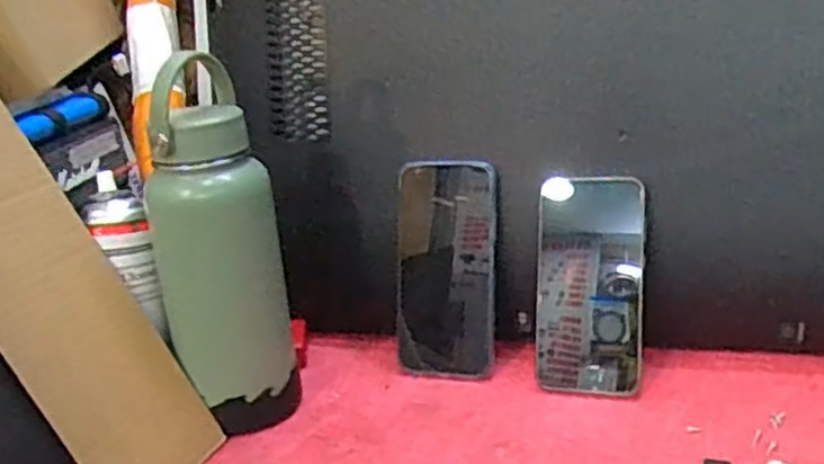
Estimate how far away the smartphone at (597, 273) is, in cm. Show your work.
Edges: (593, 177), (587, 394)
True size across the view: about 16.2 cm
Apparent size = sqrt((593 - 587)^2 + (394 - 177)^2) = 217 px
Focal length: about 810 px
Depth = focal length * true size / apparent size = 810 * 16.2 / 217 = 60.5 cm
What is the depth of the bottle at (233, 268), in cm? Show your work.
Edges: (184, 51), (247, 434)
True size across the view: about 28.1 cm
Apparent size = sqrt((247 - 184)^2 + (434 - 51)^2) = 388 px
Depth = focal length * true size / apparent size = 810 * 28.1 / 388 = 58.7 cm
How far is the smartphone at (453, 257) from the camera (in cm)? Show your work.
Edges: (447, 161), (447, 376)
True size across the view: about 17.3 cm
Apparent size = 376 - 161 = 215 px
Depth = focal length * true size / apparent size = 810 * 17.3 / 215 = 65.2 cm
